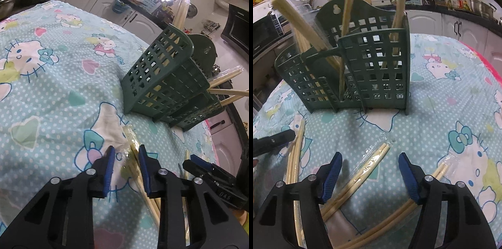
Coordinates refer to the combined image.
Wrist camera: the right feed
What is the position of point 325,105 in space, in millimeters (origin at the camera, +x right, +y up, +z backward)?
(-83, 31, -177)

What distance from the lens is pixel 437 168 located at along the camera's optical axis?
0.346ft

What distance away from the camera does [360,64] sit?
107mm

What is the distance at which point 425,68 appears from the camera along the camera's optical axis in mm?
208

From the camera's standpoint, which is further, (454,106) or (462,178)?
(454,106)

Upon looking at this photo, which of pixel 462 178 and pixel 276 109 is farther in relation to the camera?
pixel 276 109

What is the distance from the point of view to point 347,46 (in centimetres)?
8.9

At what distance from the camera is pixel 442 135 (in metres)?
0.125

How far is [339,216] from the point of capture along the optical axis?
9.1cm

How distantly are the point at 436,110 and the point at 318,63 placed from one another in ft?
0.527

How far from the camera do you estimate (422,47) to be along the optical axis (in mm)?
271

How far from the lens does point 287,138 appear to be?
135 mm

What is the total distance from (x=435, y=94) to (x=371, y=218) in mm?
184

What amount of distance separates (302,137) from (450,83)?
10.55 inches

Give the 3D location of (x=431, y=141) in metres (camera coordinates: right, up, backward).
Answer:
(0.063, -0.019, -0.125)

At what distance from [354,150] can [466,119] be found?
0.518ft

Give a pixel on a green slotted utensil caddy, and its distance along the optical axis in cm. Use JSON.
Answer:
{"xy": [364, 77], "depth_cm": 12.1}

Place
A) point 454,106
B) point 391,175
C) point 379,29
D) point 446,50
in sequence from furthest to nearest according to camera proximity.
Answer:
point 446,50 > point 454,106 > point 391,175 > point 379,29
